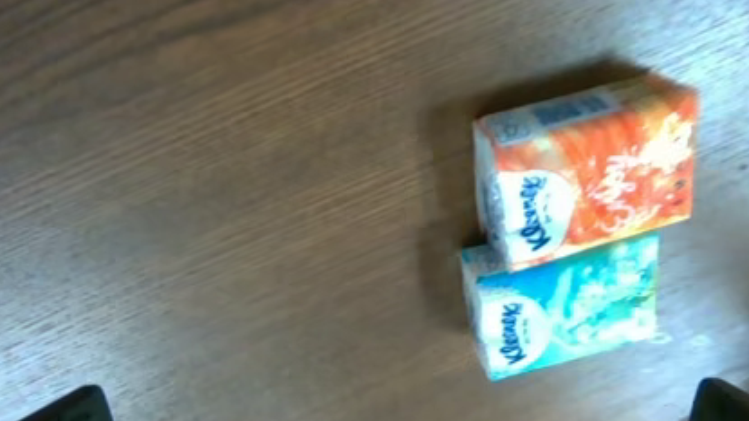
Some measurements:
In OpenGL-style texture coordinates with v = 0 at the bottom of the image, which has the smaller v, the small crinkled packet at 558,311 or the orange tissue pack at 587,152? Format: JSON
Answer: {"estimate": "the small crinkled packet"}
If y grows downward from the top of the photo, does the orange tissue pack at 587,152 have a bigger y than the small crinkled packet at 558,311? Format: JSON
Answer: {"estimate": "no"}
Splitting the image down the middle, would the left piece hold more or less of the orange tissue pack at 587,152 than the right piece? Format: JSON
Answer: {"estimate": "less"}
